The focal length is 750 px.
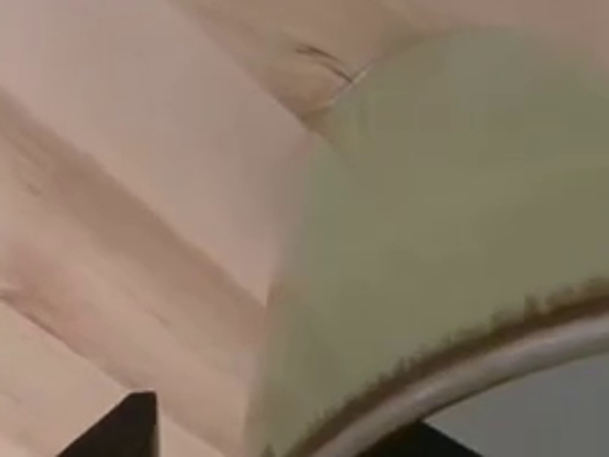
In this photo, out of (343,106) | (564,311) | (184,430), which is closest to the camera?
(564,311)

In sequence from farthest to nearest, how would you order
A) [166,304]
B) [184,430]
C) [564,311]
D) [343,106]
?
[184,430]
[166,304]
[343,106]
[564,311]

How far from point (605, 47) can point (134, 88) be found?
101mm

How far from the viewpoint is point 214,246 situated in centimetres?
19.1

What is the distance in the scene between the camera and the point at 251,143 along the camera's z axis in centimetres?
17.8

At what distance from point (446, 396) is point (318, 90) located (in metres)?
0.11

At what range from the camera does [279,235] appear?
189 mm

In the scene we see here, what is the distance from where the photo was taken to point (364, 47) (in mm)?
168

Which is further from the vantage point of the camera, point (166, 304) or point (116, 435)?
point (166, 304)

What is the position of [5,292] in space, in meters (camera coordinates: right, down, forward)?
(-0.082, 0.017, 0.196)

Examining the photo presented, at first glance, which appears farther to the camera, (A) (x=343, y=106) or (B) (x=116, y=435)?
(A) (x=343, y=106)

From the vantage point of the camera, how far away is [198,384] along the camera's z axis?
0.694 feet

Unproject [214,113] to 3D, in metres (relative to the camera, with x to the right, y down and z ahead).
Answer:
(-0.021, -0.026, 0.174)

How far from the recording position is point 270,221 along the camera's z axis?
18.7cm

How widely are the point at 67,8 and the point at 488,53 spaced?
0.09 meters

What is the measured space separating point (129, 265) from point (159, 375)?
0.04 metres

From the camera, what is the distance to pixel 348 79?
17.2cm

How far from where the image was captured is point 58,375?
0.21m

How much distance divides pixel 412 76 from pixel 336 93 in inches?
0.71

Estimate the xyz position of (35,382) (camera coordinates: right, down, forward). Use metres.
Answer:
(-0.079, 0.045, 0.210)

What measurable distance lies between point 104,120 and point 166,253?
38 mm

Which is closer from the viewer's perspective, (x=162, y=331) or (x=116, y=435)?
(x=116, y=435)

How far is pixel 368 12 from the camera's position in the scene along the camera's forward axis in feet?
0.54
